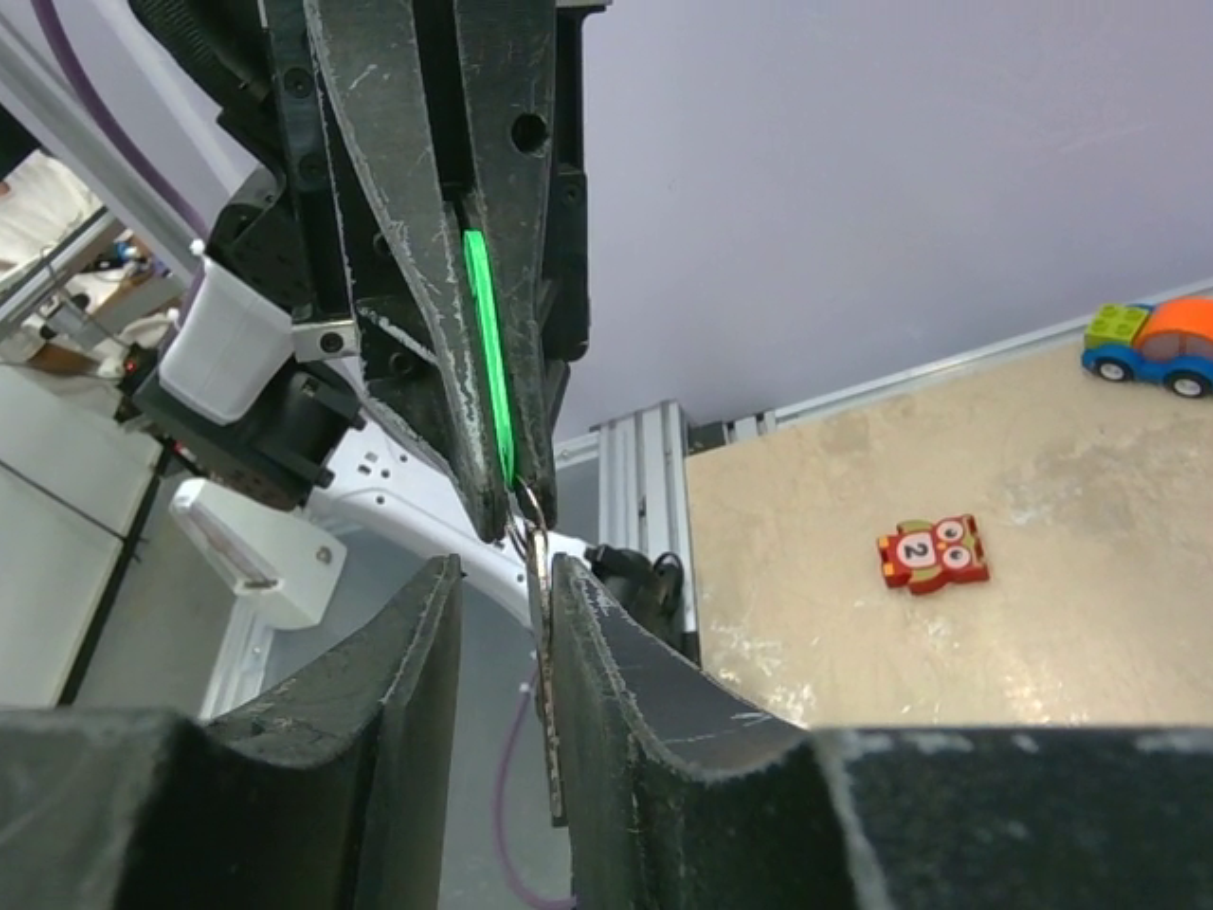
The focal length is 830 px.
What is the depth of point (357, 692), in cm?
8.3
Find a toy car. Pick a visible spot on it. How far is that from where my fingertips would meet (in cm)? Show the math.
Where the fingertips would meet: pixel (497, 612), depth ≈ 14.8 cm
Toy car: pixel (1181, 342), depth ≈ 58.0 cm
Ahead = object depth - fingertip depth = 58.0 - 14.8 = 43.2 cm
Right of the fingertips ≈ 48.2 cm
Down from the fingertips ≈ -11.5 cm
Total distance = sqrt(ahead^2 + right^2 + down^2) = sqrt(43.2^2 + 48.2^2 + (-11.5)^2) = 65.7 cm
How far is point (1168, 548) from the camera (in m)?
0.542
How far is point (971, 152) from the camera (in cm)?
62.9
